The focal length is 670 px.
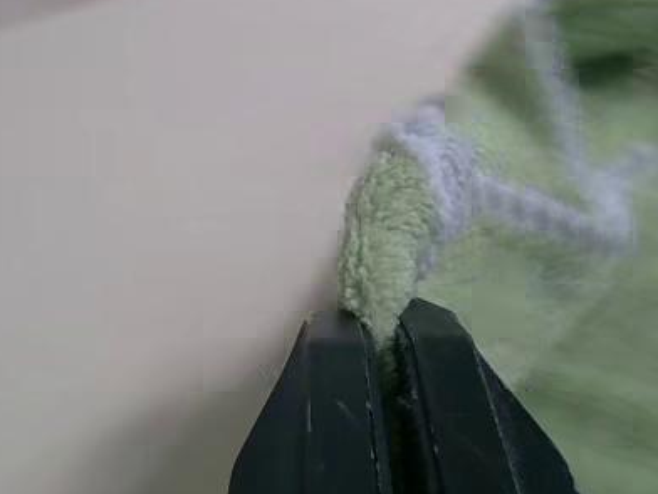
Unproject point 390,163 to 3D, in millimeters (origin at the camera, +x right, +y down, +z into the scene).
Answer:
(9, -12, 97)

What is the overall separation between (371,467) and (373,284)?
28 millimetres

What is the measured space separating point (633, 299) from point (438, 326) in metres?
0.139

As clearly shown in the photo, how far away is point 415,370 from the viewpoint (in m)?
0.073

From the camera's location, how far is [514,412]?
0.227 feet

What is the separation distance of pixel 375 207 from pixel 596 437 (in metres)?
0.099

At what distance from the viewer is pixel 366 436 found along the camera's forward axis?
2.56 inches

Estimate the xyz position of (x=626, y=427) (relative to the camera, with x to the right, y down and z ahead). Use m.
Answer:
(0.072, 0.044, 0.159)

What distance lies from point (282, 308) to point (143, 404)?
0.051 meters

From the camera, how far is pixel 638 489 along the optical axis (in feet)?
0.480

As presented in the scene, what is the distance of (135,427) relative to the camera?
17.3cm

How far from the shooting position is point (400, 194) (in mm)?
93

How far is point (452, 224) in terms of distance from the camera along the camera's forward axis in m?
0.095

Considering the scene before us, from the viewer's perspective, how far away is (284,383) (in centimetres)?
7.5

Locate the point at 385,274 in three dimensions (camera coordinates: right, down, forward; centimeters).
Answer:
(0.7, 0.4, 8.6)

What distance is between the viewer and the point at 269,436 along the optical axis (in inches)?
2.66
